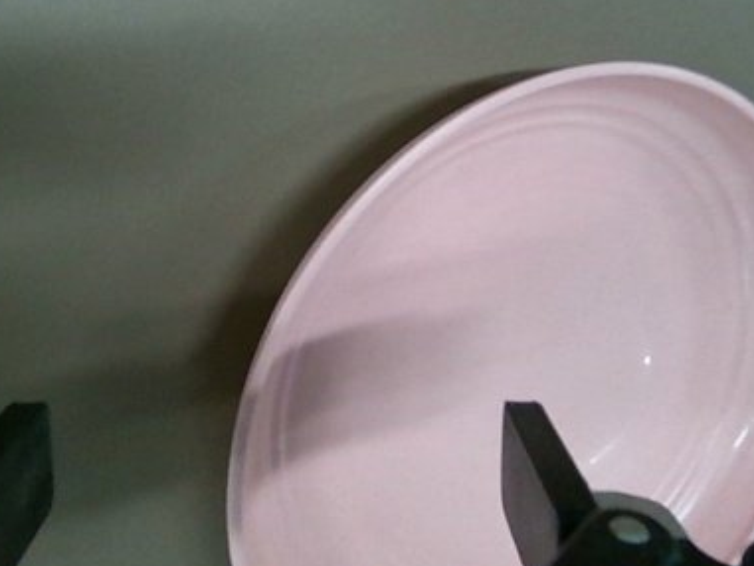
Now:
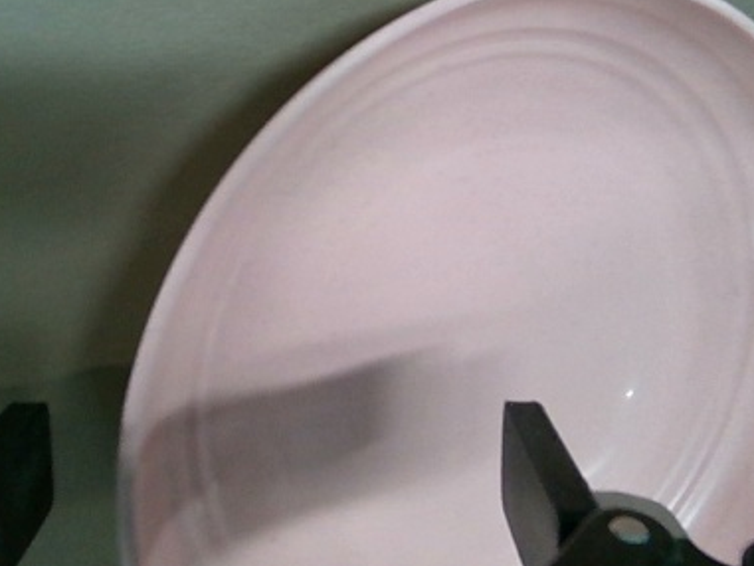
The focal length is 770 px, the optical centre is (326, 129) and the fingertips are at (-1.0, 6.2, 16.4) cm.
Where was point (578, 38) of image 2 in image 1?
[590, 109]
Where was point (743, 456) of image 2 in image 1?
[734, 454]
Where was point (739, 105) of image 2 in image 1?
[732, 164]
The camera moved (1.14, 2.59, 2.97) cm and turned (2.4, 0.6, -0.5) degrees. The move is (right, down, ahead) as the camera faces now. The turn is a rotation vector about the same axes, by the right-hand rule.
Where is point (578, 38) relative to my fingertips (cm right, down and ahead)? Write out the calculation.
Match in image 1: (590, 109)
Lens distortion: small
With the camera's turn undone = (590, 109) rotated by (-2.4, -0.6, 0.5) degrees = (581, 144)
Disparity in y = 144 - 38 = 106 px
Pixels from centre = 144 - 129 = 15 px
Depth = (focal length * move down - pixels from centre * move ahead) / disparity = (770 * 2.59 - 15 * 2.97) / 106 = (1994.3 - 44.55) / 106 = 1949.75 / 106 = 18.4 cm
Right of the camera = (x - centre x) * depth / focal length = (578 - 326) * 18.4 / 770 = 6.0 cm
Down from the camera = (y - centre y) * depth / focal length = (38 - 129) * 18.4 / 770 = -2.2 cm
From the fingertips = (right, down, depth) - fingertips = (6.0, -2.2, 18.4) - (-1.0, 6.2, 16.4) = (7.0, -8.4, 2.0) cm
Between the fingers? no
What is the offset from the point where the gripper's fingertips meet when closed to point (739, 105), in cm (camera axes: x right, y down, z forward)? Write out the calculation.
Match in image 1: (732, 164)
Lens distortion: small
With the camera's turn undone = (732, 164) rotated by (-2.4, -0.6, 0.5) degrees = (722, 200)
Disparity in y = 200 - 105 = 95 px
Pixels from centre = 200 - 129 = 71 px
Depth = (focal length * move down - pixels from centre * move ahead) / disparity = (770 * 2.59 - 71 * 2.97) / 95 = (1994.3 - 210.87) / 95 = 1783.43 / 95 = 18.8 cm
Right of the camera = (x - centre x) * depth / focal length = (739 - 326) * 18.8 / 770 = 10.1 cm
Down from the camera = (y - centre y) * depth / focal length = (105 - 129) * 18.8 / 770 = -0.6 cm
From the fingertips = (right, down, depth) - fingertips = (10.1, -0.6, 18.8) - (-1.0, 6.2, 16.4) = (11.1, -6.8, 2.4) cm
Between the fingers? no
